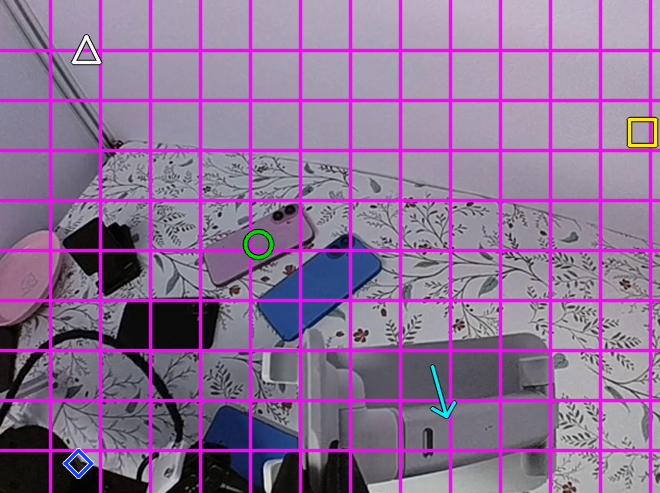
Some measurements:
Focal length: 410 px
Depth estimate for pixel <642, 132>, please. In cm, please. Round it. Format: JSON {"answer_cm": 33}
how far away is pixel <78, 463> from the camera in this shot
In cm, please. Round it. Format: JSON {"answer_cm": 21}
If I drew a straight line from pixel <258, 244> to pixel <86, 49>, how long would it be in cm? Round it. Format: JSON {"answer_cm": 48}
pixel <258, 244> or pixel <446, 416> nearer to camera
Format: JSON {"answer": "pixel <446, 416>"}
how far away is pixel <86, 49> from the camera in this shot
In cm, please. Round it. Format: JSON {"answer_cm": 57}
